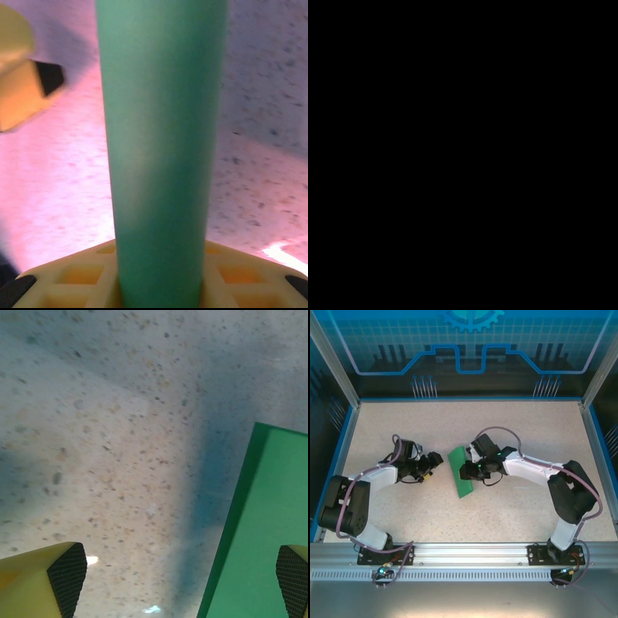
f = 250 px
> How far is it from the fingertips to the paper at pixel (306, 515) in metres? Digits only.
0.080
